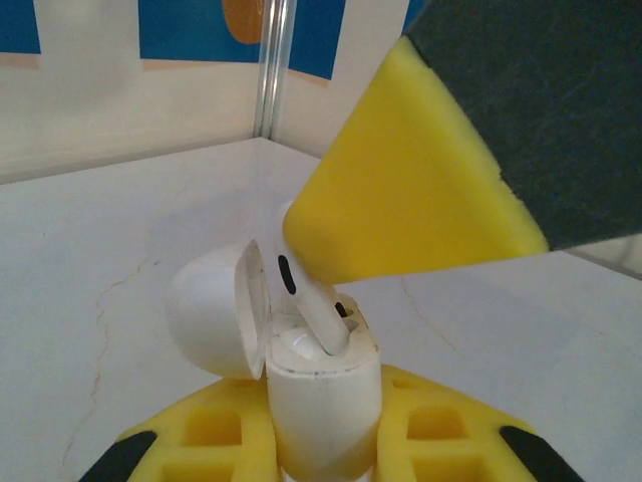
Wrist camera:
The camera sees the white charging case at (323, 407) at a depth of 60 mm.
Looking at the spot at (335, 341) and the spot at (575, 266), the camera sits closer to the spot at (335, 341).
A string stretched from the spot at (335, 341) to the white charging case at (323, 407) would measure 11 mm.
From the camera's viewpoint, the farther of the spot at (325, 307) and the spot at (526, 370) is the spot at (526, 370).
